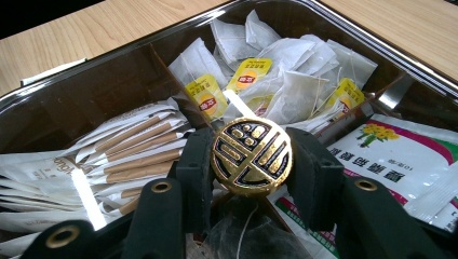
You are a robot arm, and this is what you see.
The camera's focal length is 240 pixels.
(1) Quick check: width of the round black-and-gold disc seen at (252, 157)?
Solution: The real width of the round black-and-gold disc seen at (252, 157) is roughly 1.2in.
